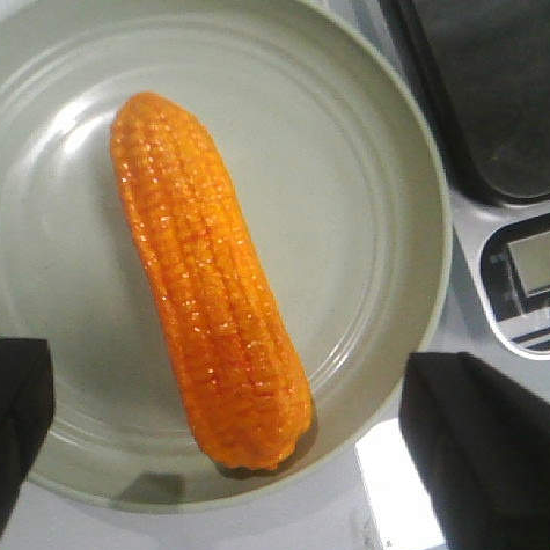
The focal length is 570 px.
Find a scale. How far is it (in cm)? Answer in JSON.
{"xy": [504, 74], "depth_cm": 21.3}
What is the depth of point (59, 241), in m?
0.22
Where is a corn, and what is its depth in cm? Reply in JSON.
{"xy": [239, 373], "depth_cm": 18.1}
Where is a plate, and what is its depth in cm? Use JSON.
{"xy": [7, 236], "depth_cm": 21.6}
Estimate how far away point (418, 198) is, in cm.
21.6
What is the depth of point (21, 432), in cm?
8.9
